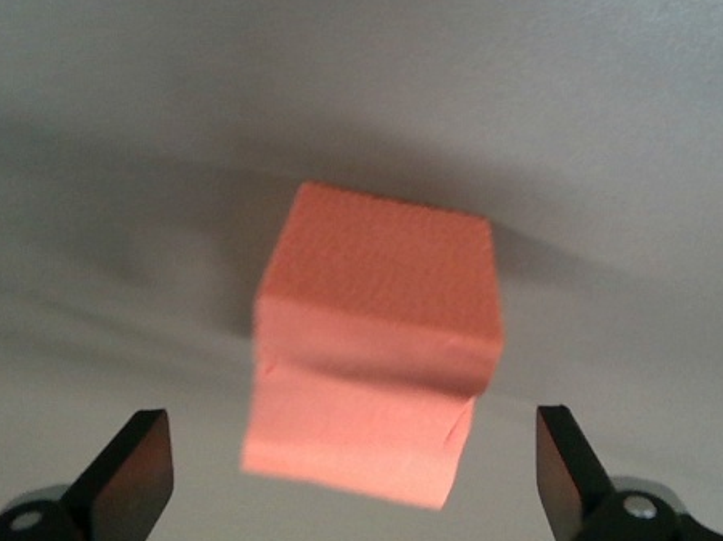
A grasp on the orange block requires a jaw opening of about 0.058 meters.
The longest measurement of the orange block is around 0.083 meters.
